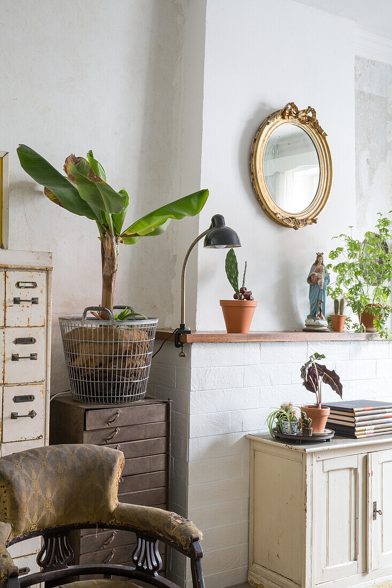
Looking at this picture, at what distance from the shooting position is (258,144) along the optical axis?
2.97 m

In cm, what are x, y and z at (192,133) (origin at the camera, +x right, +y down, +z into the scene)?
(-2, -84, 288)

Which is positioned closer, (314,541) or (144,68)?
(314,541)

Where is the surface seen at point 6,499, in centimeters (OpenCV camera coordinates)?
(-51, 55, 147)

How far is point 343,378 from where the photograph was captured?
317 cm

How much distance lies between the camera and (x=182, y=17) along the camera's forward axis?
2.99m

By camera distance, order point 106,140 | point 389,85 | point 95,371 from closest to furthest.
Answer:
point 95,371 < point 106,140 < point 389,85

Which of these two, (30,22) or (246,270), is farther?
(246,270)

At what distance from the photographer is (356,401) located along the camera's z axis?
3.04 metres

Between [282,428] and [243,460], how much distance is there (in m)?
0.31

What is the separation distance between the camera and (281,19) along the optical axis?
3.14 m

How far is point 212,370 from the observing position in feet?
8.64

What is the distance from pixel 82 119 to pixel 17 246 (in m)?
0.71

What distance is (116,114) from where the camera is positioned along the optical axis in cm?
276

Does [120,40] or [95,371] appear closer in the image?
[95,371]

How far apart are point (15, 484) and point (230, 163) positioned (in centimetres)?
199

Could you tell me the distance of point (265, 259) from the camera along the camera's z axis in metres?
3.06

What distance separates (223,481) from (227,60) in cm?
217

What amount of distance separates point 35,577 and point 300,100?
9.15 feet

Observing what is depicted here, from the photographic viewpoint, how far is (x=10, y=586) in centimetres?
118

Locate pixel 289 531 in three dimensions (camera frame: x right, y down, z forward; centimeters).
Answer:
(42, 106, 245)

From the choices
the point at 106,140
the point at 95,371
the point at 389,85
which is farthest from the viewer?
the point at 389,85

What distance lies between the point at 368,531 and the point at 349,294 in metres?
1.27
